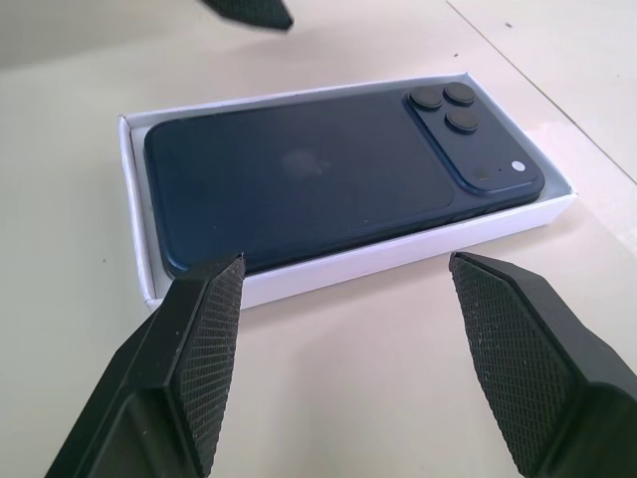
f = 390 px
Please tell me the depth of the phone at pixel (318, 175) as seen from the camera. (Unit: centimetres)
15.9

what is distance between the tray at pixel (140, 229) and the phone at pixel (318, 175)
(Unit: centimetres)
7.0

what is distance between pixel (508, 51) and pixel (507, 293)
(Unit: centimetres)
26.4

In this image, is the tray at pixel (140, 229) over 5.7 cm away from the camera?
yes

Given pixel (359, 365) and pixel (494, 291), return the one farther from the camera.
pixel (359, 365)

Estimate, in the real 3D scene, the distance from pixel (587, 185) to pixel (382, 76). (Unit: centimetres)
12.9

